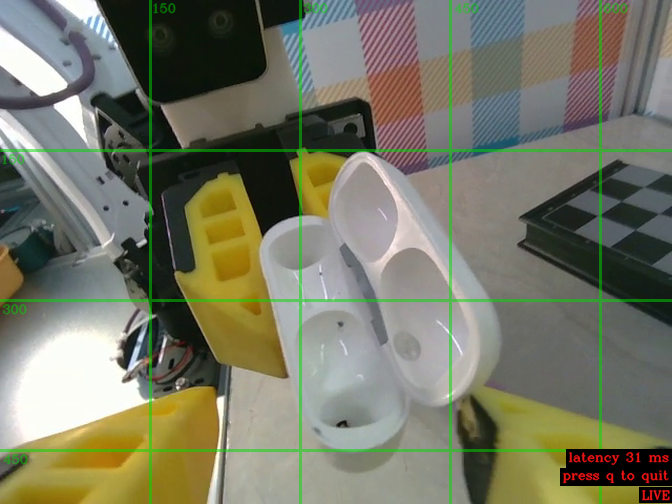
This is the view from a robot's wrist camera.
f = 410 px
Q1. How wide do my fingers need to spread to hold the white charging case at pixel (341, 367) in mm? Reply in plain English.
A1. About 39 millimeters.

